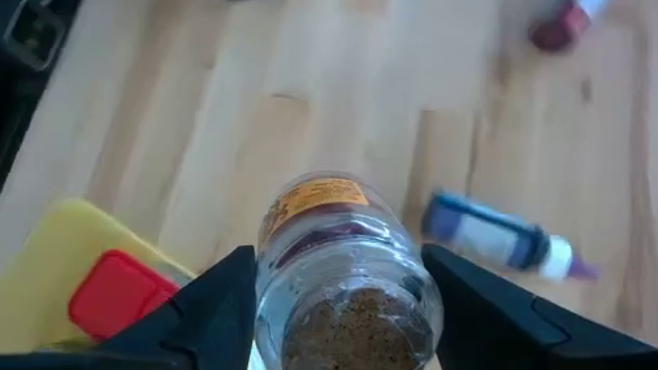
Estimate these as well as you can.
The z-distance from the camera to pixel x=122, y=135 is three hundred forty-three millimetres.
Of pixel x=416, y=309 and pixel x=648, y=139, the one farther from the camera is pixel x=648, y=139.
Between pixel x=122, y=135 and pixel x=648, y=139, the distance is four hundred nineteen millimetres.
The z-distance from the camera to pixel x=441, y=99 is three hundred fifty-one millimetres.
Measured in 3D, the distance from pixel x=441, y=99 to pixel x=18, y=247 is three hundred fifty-six millimetres.
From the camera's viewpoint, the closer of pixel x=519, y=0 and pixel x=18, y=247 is pixel x=18, y=247.
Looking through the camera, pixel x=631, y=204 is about three hundred twenty-five millimetres away.
